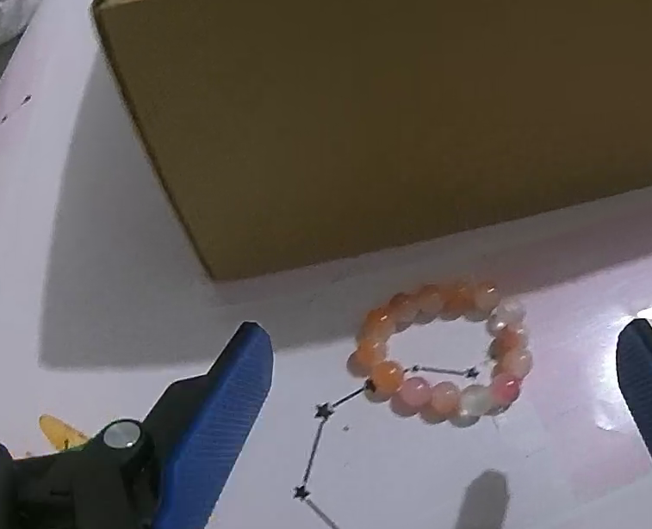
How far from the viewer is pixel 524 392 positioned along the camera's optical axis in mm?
159

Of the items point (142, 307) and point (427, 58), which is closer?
point (427, 58)

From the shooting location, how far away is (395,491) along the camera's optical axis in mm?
149

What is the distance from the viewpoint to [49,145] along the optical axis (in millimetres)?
246

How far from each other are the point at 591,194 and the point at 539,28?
0.314 ft

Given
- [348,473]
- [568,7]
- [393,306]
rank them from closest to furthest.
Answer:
1. [568,7]
2. [348,473]
3. [393,306]

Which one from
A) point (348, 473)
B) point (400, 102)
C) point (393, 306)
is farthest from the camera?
point (393, 306)

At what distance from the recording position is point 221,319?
18.6cm

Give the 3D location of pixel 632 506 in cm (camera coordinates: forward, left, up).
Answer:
(13.3, -8.9, -8.0)

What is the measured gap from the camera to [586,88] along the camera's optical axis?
0.14 metres

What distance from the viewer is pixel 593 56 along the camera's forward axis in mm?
126

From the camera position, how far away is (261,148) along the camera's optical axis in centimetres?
14.0

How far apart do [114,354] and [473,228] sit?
0.465 ft

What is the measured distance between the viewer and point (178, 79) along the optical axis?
0.382ft

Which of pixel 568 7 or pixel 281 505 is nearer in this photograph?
pixel 568 7

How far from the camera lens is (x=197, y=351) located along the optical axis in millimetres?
180

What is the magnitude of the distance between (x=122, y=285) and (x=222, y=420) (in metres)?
0.12

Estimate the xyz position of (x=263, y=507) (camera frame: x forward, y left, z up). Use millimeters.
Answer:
(151, 22, -74)

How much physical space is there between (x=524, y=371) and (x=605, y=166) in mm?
83

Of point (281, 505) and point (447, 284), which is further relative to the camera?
point (447, 284)

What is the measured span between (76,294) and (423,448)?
142 millimetres

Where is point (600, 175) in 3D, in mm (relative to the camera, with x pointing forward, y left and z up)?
(179, -103, 32)

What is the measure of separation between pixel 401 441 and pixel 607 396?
0.07 meters
